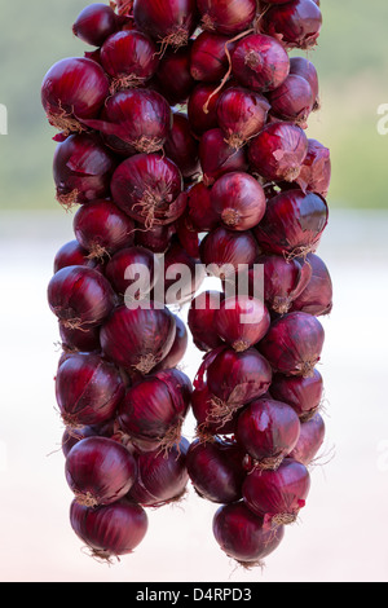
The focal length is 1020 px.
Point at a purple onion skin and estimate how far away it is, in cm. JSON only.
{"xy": [110, 527], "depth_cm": 90.9}
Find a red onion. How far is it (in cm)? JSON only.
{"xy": [136, 120], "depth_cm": 88.2}
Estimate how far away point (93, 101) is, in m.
0.896
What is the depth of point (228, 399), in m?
0.875
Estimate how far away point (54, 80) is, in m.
0.892
